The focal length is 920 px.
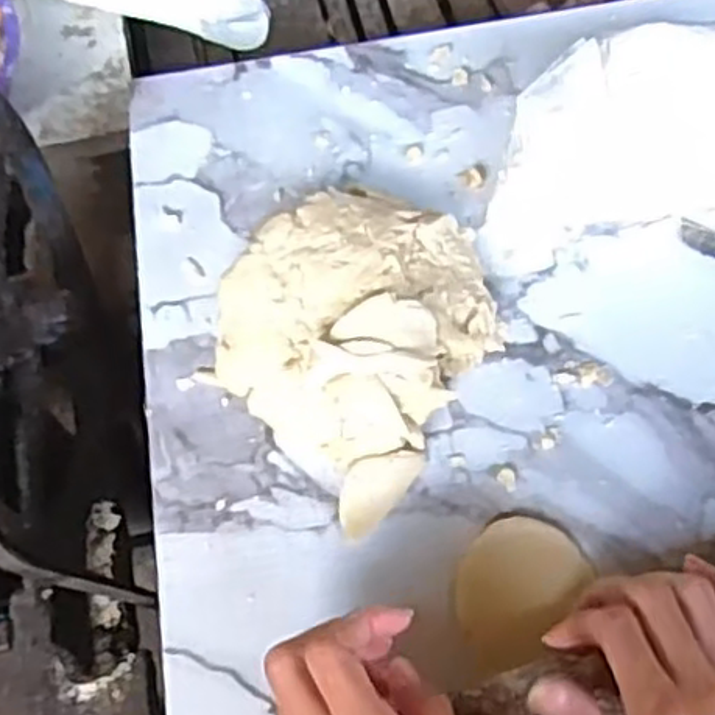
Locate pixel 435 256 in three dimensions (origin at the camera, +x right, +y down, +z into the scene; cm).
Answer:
(4.3, -5.4, 48.4)

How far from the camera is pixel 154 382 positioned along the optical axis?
50.3cm

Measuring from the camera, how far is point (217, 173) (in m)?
0.567

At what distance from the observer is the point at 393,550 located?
43.9 cm

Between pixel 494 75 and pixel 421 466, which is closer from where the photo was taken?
pixel 421 466

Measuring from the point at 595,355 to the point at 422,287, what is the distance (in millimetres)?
102

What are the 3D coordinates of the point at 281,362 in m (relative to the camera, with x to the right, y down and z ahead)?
(-0.034, 0.002, 0.457)

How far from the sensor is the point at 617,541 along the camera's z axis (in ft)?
1.425

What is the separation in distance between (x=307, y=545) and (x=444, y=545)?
0.066 meters

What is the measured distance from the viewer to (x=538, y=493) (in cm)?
44.9

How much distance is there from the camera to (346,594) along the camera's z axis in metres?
0.433

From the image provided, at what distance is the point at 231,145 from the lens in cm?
57.8

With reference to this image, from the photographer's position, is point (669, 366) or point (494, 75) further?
point (494, 75)

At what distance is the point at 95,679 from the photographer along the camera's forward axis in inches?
25.63

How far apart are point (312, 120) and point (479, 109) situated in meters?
0.104

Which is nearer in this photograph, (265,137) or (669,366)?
(669,366)

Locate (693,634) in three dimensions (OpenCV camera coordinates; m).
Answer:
(0.132, 0.108, 0.349)

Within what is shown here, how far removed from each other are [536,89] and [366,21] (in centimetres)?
75.4

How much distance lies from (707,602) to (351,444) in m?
0.179

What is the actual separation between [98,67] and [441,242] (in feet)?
1.815

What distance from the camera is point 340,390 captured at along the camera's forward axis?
439mm
